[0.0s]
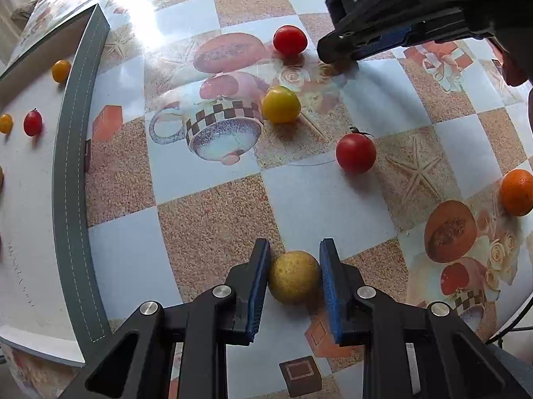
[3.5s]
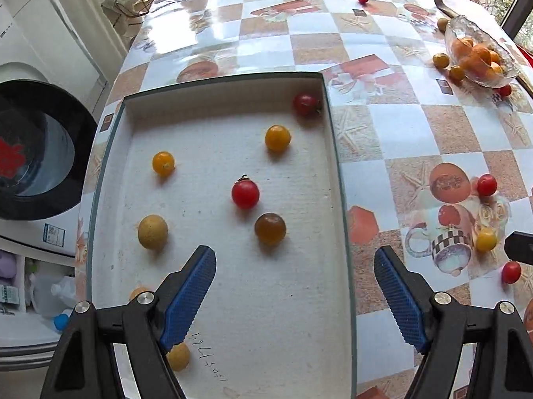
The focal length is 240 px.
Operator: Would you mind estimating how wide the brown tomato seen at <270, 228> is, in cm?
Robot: 2.3cm
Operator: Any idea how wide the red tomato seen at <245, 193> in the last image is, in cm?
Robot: 2.3cm
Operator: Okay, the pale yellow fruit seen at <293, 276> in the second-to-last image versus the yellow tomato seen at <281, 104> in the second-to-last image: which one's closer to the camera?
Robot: the pale yellow fruit
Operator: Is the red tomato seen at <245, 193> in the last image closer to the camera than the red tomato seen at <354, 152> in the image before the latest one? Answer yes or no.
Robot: no
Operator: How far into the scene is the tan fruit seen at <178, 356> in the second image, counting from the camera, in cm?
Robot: 13.0cm
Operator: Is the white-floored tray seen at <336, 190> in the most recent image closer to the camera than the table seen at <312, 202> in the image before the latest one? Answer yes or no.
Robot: no
